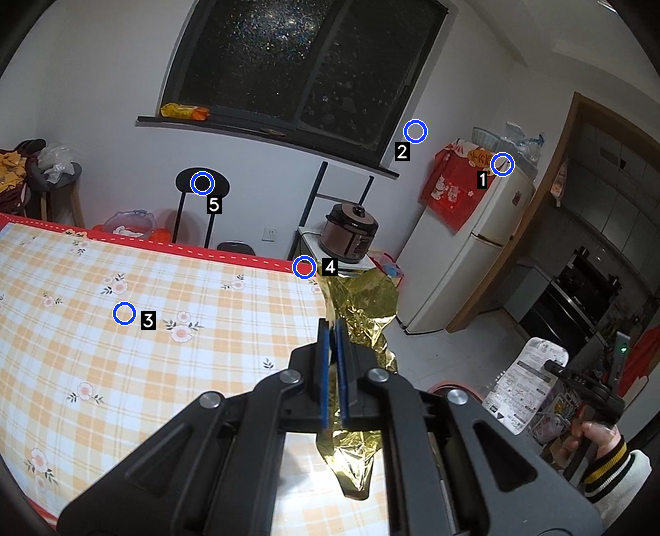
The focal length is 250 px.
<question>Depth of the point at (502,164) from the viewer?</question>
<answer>1.13 meters from the camera.</answer>
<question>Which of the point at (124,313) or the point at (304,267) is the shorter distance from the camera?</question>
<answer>Going with the point at (124,313).</answer>
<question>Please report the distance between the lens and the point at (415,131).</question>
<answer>That's 1.44 meters.</answer>
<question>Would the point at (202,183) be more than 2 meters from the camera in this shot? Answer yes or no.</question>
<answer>No</answer>
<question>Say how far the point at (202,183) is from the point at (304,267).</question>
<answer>They're about 0.63 meters apart.</answer>
